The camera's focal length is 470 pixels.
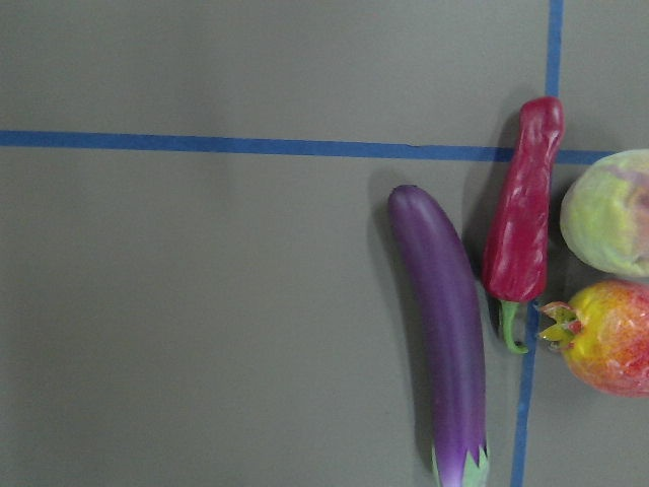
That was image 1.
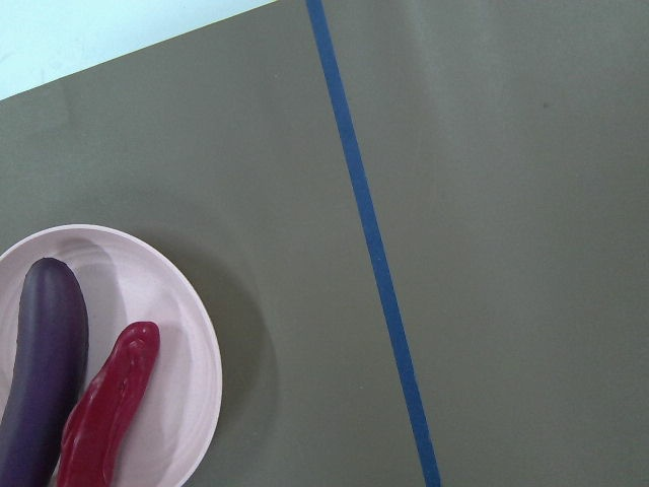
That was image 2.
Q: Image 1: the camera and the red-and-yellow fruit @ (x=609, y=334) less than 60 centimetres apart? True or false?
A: True.
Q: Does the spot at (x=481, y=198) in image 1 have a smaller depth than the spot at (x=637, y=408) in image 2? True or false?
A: False.
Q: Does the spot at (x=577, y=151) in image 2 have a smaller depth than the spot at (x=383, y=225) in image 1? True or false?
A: True.
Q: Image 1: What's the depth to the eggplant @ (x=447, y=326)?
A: 30.6 centimetres.
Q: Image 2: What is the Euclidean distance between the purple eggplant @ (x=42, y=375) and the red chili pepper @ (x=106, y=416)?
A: 5.0 centimetres.
